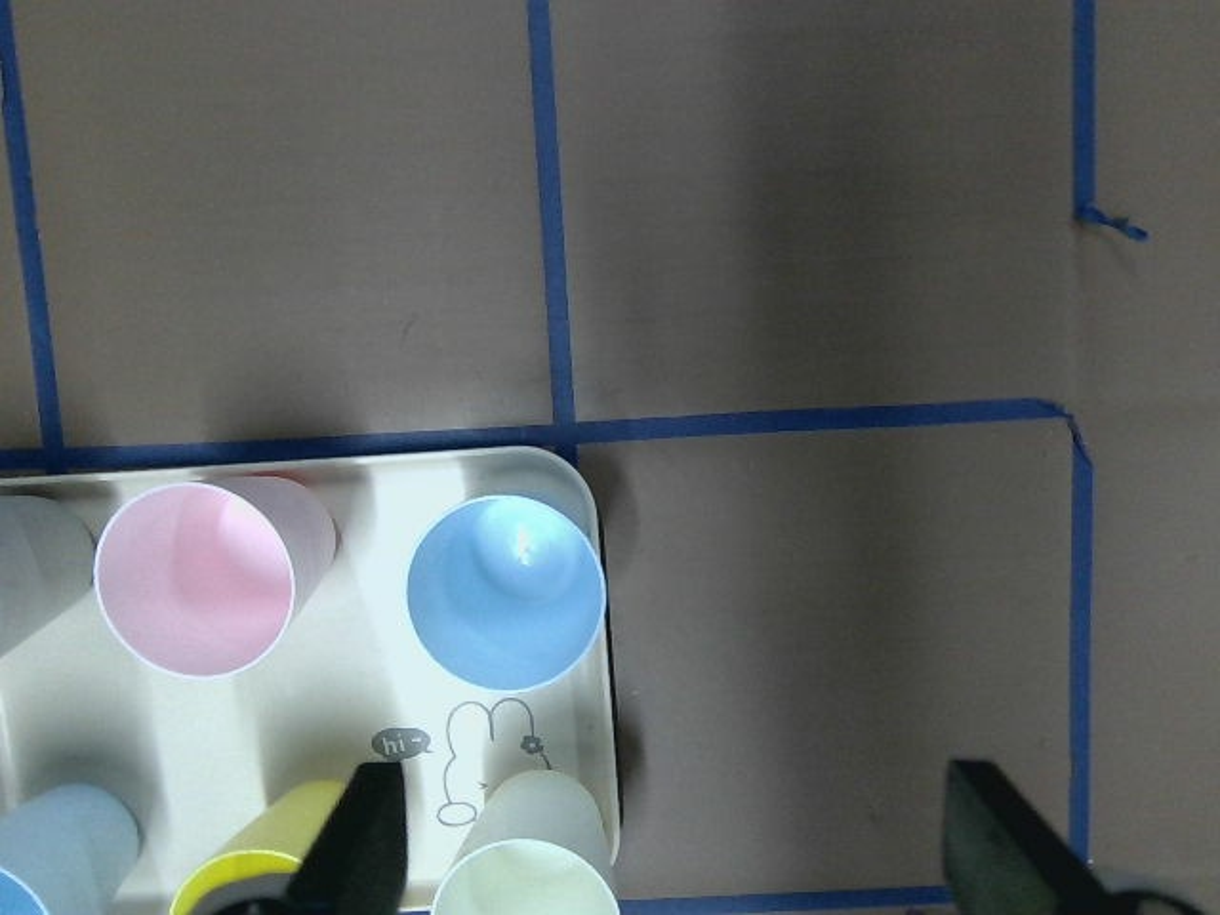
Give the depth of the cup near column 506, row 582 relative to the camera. Roughly 41.6 cm.
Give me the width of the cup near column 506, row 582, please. Roughly 7.7 cm.
